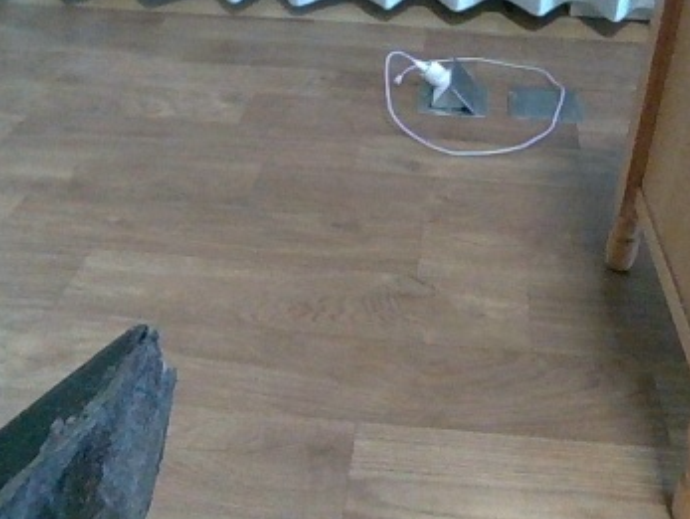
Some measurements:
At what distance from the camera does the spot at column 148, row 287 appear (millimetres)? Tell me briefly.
The spot at column 148, row 287 appears at a camera distance of 961 mm.
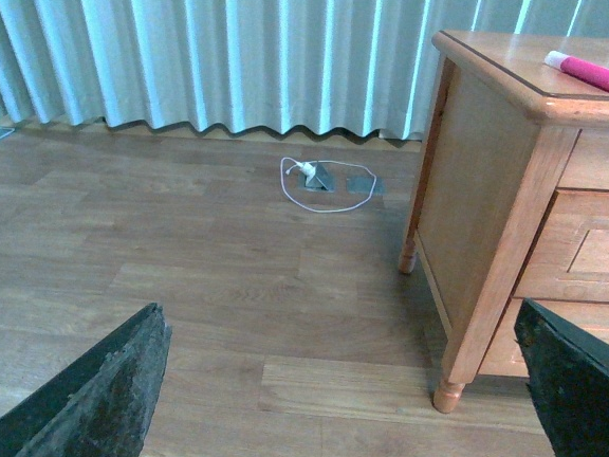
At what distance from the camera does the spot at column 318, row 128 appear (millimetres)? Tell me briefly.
The spot at column 318, row 128 appears at a camera distance of 1584 mm.
